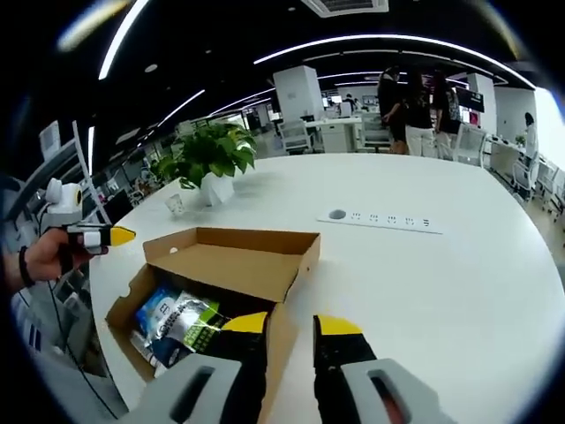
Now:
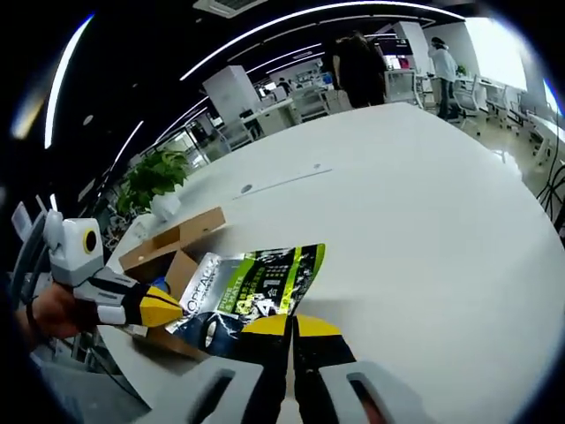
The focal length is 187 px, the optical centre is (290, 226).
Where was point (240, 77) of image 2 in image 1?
[311, 80]
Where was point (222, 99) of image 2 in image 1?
[287, 95]
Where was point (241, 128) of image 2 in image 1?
[301, 131]
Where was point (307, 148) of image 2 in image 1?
[404, 190]
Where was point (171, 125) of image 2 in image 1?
[230, 104]
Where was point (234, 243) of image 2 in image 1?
[329, 290]
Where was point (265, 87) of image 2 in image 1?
[331, 98]
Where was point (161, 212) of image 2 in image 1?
[209, 193]
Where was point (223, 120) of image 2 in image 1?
[282, 117]
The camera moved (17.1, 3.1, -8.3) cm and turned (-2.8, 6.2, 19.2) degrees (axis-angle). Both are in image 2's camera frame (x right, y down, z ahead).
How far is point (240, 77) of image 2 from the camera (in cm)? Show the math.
In image 1: (311, 80)
Lens distortion: too large to triangulate
Depth ≈ 409.2 cm
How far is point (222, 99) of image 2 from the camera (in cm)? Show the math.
In image 1: (287, 95)
Lens distortion: too large to triangulate
Depth ≈ 428.3 cm
